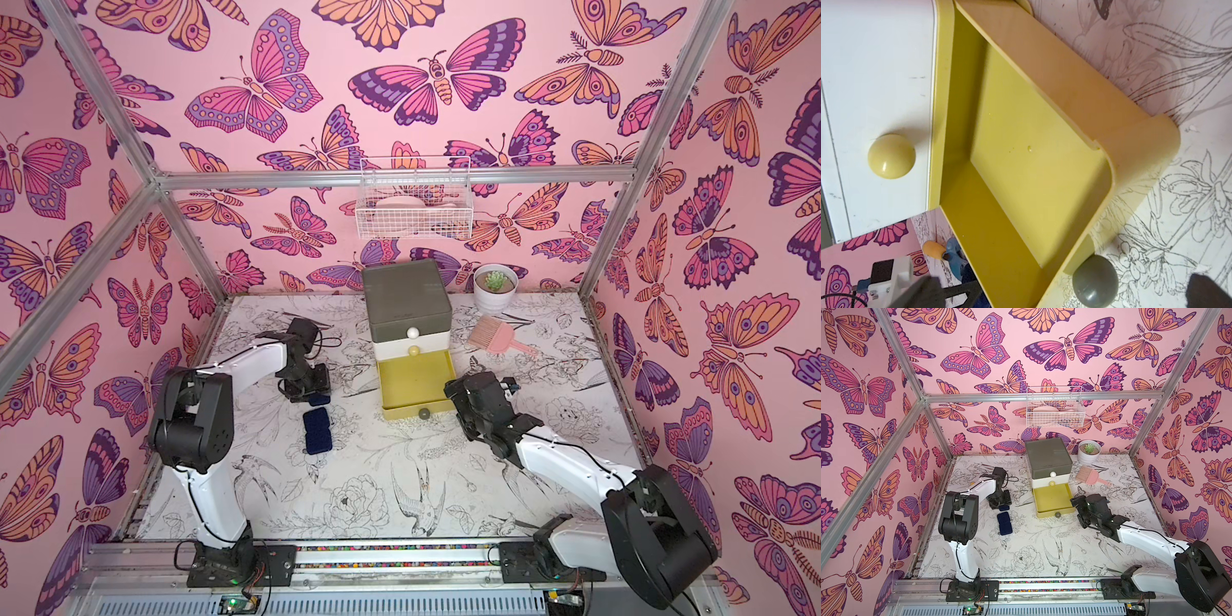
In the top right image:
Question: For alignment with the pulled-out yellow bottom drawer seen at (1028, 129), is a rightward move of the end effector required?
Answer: no

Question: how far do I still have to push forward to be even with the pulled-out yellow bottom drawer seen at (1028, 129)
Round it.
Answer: approx. 15 centimetres

